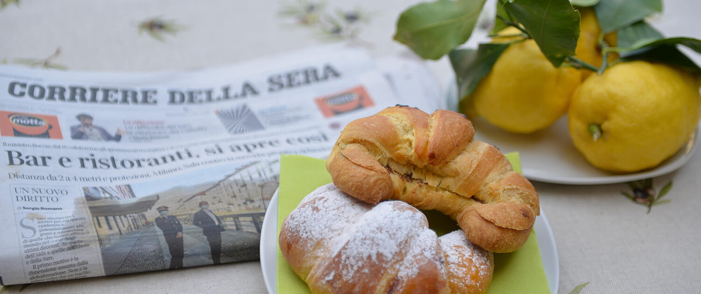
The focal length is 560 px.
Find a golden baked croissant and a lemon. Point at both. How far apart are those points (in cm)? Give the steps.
Golden baked croissant: pixel (435, 173), depth ≈ 33.5 cm
Lemon: pixel (523, 89), depth ≈ 40.5 cm
Difference in the image plane ≈ 9.3 cm
Depth difference = 40.5 - 33.5 = 7.0 cm
Straight-line distance = √(difference in the image plane² + depth difference²) = √(9.3² + 7.0²) = 11.6 cm
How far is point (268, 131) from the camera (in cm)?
45.1
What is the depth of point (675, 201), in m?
0.418
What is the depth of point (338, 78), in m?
0.505
